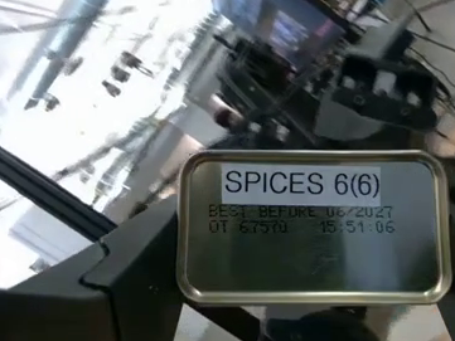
Q1. Would you mind estimating how wide the spice tin @ (315, 224) is, in millimeters? Roughly is fine.
A1. 32

Q2. If you measured the spice tin @ (315, 224) with a tape, what would you get along its longest side, in millimeters? Roughly is fine.
A2. 57

Q3. Checking: how far is the spice tin @ (315, 224) from my camera right now, in millimeters? Roughly is fine.
A3. 87

